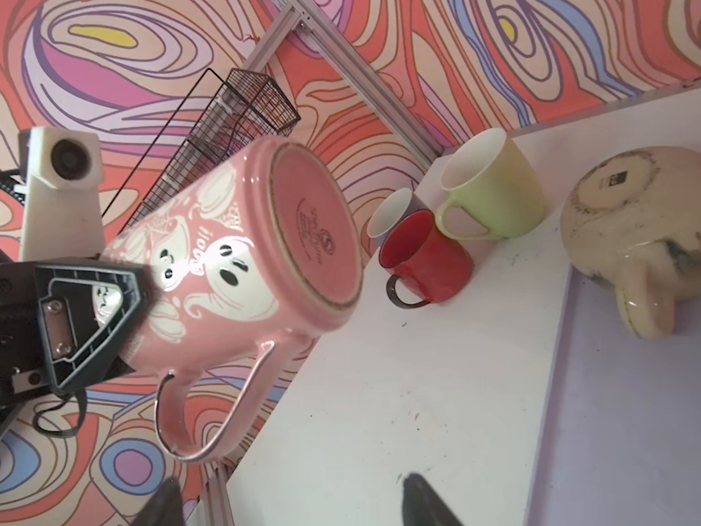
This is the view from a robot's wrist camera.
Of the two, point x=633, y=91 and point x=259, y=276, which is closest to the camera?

Point x=259, y=276

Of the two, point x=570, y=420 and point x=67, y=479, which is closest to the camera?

Point x=570, y=420

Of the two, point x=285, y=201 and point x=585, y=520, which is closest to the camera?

Point x=285, y=201

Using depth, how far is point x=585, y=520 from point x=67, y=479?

74.7 centimeters

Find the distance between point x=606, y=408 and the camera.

31.6 centimeters

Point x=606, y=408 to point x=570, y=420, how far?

2.5 centimeters

